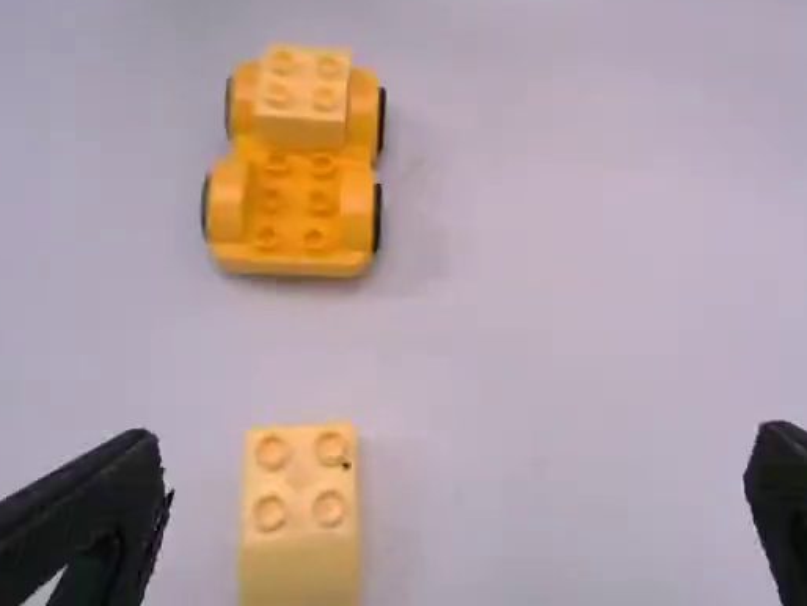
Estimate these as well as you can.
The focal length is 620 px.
Along the gripper's pointing direction, the car @ 297,165 lies ahead of the fingertips by 145 millimetres.
The lateral correction needed for the car @ 297,165 is to the left.
Horizontally, the loose block @ 300,512 is offset from the gripper to the left.
The approach depth from the fingertips to the loose block @ 300,512 is about 47 millimetres.
In the tool frame, the up-or-down offset from the tool line to the loose block @ 300,512 is 68 millimetres down.
